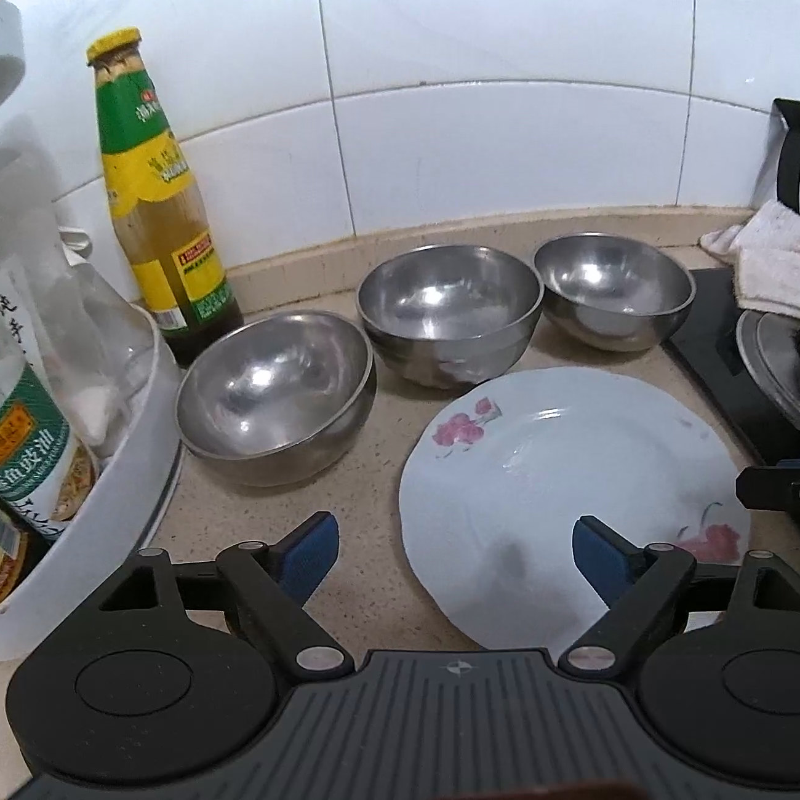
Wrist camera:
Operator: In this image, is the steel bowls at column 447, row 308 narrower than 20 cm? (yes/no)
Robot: Yes.
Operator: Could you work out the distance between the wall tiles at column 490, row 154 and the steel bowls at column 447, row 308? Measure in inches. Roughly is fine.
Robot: Best guess: 6 in.
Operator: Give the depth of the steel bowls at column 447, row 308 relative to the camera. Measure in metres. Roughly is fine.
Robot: Estimated at 0.29 m.
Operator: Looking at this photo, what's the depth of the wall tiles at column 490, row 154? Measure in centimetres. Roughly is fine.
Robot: Somewhere near 34 cm.
